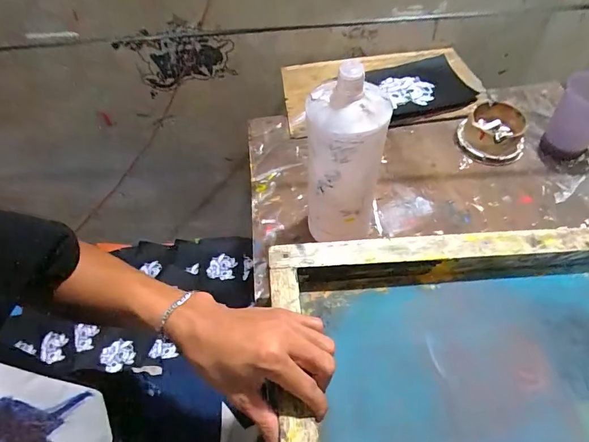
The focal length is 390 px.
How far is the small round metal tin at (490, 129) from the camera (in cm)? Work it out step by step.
Edges: (456, 131), (526, 131)
True size ≈ 11.0 cm
Apparent size = 526 − 456 = 70 px
Depth = focal length × true size ÷ apparent size = 390 × 11.0 ÷ 70 = 61.3 cm
